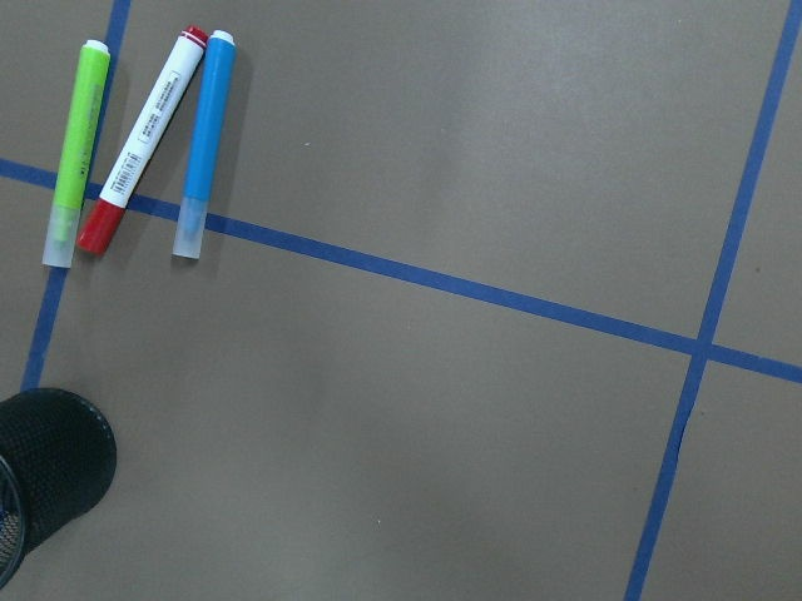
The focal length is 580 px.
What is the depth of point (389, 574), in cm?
35.8
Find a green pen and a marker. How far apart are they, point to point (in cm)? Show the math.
Green pen: at (93, 59), depth: about 33.2 cm
Marker: at (168, 90), depth: about 33.3 cm
Difference in the image plane: about 4.7 cm
Depth difference = 33.3 - 33.2 = 0.1 cm
Total distance = sqrt(difference in the image plane^2 + depth difference^2) = sqrt(4.7^2 + 0.1^2) = 4.7 cm
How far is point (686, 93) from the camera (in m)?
0.355
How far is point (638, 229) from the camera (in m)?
0.356
